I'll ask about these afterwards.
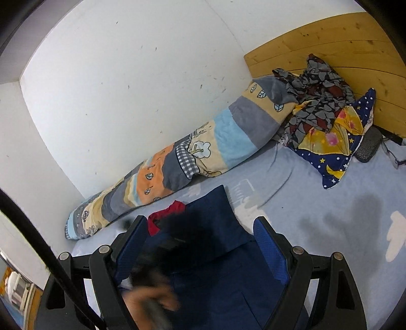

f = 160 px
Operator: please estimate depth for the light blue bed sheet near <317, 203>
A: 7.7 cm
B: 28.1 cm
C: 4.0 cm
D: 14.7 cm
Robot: B
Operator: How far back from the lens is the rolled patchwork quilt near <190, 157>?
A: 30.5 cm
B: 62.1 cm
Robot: B
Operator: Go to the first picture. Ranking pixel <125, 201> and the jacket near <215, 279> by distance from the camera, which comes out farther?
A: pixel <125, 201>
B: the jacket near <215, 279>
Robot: A
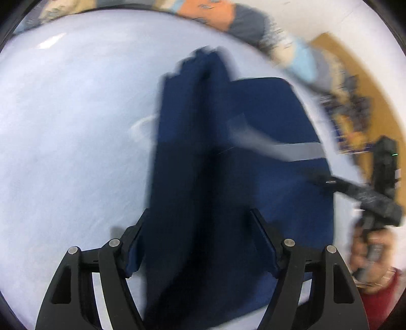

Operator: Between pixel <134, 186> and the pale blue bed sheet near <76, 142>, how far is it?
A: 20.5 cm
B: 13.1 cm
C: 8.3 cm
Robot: C
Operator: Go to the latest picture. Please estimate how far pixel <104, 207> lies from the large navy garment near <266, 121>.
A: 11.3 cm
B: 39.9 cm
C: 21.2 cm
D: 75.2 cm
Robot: C
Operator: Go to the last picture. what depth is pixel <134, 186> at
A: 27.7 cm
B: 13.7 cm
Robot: B
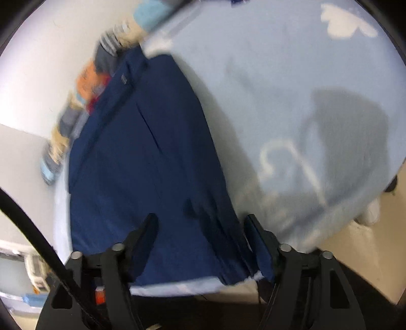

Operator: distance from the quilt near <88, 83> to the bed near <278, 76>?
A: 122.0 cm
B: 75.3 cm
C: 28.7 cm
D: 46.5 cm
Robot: B
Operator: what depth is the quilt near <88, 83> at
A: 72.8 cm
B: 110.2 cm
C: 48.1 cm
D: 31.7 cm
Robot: C
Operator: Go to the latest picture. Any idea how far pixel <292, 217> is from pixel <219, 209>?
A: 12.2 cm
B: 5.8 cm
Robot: B
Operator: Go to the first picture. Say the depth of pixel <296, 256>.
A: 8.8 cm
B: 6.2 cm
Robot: B
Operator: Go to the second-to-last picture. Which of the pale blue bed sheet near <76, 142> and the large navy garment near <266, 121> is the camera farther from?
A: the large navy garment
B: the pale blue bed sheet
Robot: A
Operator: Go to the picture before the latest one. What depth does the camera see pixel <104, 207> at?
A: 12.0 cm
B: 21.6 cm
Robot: A
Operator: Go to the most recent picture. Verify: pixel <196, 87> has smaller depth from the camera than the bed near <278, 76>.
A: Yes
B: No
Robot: B
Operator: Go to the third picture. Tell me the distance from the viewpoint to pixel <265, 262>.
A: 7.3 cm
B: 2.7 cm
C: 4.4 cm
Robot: A
